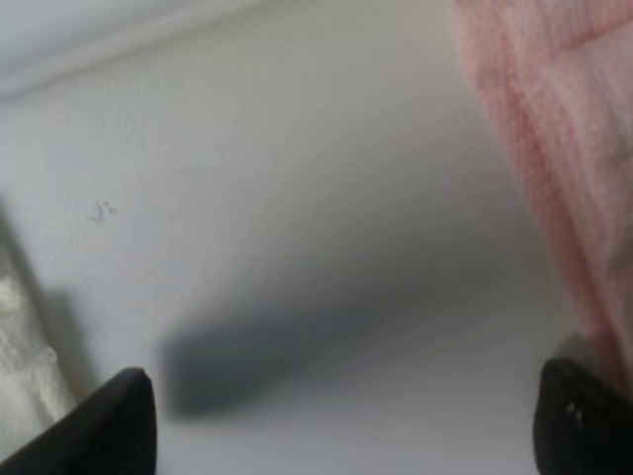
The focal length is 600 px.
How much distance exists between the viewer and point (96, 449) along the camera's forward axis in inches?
3.28

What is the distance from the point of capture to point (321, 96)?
0.10 metres

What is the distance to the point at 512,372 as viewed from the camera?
4.75 inches

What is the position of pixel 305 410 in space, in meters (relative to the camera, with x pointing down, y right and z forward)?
(0.037, -0.002, 0.127)

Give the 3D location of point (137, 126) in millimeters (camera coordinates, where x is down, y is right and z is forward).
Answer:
(-20, -32, 109)

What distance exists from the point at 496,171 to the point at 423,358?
0.131 feet

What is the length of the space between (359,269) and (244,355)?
30mm

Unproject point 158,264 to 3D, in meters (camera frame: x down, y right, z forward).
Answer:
(0.006, -0.031, 0.118)

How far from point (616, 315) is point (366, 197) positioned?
50 mm

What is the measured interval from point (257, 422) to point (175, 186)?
54 millimetres

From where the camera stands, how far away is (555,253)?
0.11 meters

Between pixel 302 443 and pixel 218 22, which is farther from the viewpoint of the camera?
pixel 302 443

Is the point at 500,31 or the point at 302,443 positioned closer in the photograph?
the point at 500,31

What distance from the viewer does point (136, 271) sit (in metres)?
0.12

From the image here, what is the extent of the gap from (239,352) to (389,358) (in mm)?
30

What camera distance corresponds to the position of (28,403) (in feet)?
0.43

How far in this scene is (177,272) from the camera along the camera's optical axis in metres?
0.12

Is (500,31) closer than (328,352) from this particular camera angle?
Yes

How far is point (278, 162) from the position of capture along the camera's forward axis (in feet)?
0.36

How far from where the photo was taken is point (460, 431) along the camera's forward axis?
0.415ft

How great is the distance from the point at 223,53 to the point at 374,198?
0.04m
